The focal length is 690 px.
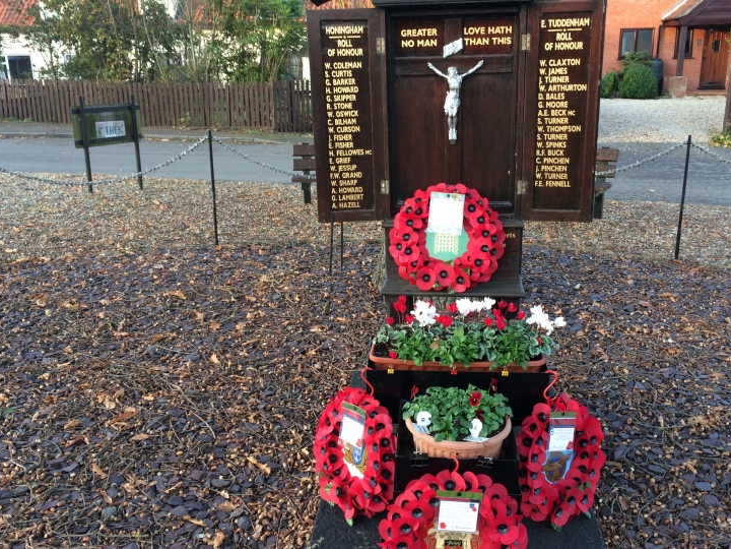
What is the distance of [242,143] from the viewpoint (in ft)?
57.8

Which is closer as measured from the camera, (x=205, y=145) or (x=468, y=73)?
(x=468, y=73)

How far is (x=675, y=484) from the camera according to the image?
11.7 feet

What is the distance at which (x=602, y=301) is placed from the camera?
20.1 ft

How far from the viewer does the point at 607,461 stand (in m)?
3.79

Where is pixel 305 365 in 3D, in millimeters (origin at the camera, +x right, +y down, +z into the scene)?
(-430, 649, 4950)

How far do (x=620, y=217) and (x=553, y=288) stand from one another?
3540mm

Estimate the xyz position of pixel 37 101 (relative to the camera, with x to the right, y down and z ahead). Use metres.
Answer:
(-10.08, -5.32, 21.51)

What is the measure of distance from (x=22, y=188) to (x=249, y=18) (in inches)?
443

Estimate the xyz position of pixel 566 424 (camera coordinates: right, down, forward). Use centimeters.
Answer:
(92, 69, 314)

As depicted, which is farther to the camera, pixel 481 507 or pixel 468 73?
pixel 468 73

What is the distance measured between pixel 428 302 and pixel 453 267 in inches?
20.4

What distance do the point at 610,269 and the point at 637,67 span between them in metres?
21.3

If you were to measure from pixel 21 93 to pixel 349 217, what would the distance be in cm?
2065

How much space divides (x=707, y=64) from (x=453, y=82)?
91.1 feet

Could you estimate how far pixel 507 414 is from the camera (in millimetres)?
3057

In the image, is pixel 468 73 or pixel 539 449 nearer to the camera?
pixel 539 449

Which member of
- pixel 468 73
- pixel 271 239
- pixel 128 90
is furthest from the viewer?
pixel 128 90

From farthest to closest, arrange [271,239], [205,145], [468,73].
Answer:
[205,145] → [271,239] → [468,73]

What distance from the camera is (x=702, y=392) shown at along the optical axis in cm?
449

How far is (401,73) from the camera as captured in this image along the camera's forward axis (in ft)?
14.1

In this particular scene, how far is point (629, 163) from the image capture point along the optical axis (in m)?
14.0

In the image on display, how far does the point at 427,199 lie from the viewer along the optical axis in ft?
13.8
